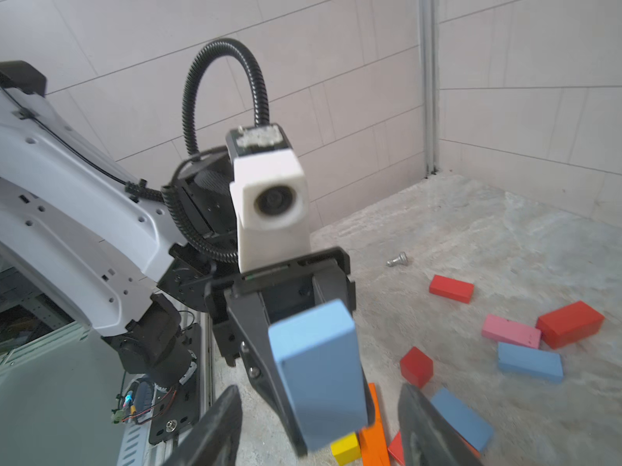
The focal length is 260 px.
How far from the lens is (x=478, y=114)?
1.997 ft

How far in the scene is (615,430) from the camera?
24.0 cm

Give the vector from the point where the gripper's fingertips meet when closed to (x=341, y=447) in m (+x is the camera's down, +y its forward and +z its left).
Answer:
(0.166, 0.184, -0.031)

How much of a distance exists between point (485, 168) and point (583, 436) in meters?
0.542

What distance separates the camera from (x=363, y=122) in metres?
0.717

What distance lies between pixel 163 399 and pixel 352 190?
24.86 inches

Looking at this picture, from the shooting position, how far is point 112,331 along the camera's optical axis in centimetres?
34.6

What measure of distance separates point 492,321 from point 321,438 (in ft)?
1.149

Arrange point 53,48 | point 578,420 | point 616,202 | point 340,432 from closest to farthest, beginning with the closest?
point 340,432 → point 578,420 → point 616,202 → point 53,48

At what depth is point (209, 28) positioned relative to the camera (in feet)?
1.824

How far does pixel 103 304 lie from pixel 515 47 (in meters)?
0.778

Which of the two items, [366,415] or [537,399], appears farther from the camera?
[537,399]

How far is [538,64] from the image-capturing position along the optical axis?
1.539 ft

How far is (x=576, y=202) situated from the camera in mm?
480

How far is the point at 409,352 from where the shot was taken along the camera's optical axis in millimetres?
336

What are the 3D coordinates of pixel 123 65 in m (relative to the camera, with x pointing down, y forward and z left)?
(-0.304, 0.539, 0.363)

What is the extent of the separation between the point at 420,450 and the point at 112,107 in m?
0.715

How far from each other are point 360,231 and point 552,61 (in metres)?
0.446

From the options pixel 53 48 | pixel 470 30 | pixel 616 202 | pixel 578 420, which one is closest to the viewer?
pixel 578 420

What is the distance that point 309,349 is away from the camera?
88 mm

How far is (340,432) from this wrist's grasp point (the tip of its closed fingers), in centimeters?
3.1

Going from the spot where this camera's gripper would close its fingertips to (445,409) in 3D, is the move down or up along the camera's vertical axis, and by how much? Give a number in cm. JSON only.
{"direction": "down", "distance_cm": 13.5}

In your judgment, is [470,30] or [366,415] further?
[470,30]

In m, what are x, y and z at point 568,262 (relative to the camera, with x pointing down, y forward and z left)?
(0.045, 0.404, -0.416)

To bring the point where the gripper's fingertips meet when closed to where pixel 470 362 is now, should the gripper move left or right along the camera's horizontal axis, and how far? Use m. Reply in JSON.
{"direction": "right", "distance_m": 0.207}

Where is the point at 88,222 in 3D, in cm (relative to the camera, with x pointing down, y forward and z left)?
(-0.8, 25.0, 20.6)

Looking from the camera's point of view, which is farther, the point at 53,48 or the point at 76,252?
the point at 53,48
